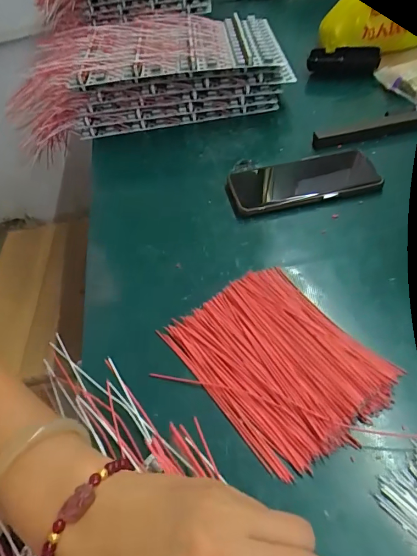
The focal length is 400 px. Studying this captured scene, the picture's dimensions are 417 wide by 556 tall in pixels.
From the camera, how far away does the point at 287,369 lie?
0.29 meters

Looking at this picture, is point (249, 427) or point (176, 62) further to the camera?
point (176, 62)

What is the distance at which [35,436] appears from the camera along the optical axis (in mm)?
225

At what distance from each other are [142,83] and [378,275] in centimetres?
40.4

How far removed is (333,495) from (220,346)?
12.6 centimetres

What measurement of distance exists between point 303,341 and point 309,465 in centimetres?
8.7

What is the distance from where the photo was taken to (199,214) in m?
0.47

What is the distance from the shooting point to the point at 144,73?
21.29 inches

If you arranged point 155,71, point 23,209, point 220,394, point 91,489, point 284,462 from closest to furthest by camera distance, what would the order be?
1. point 91,489
2. point 284,462
3. point 220,394
4. point 155,71
5. point 23,209

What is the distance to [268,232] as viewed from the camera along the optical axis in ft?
1.37

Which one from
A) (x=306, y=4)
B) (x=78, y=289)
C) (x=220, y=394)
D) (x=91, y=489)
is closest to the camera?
(x=91, y=489)

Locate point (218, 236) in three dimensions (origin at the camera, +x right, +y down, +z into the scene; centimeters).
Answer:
(1.1, -4.4, 42.8)

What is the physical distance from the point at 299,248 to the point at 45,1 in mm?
870

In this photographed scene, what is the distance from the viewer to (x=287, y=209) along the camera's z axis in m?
0.43

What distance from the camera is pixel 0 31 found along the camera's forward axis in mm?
938

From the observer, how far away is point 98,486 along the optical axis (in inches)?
8.19

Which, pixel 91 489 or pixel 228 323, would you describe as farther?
pixel 228 323

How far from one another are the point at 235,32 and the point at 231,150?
0.730ft

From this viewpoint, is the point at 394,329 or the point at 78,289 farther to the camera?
the point at 78,289

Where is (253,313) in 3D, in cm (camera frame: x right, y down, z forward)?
(3.7, 2.9, 32.9)

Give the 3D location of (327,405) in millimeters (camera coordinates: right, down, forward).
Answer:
(82, 87, 278)

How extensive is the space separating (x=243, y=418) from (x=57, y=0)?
971 mm

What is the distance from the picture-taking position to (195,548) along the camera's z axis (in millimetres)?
163
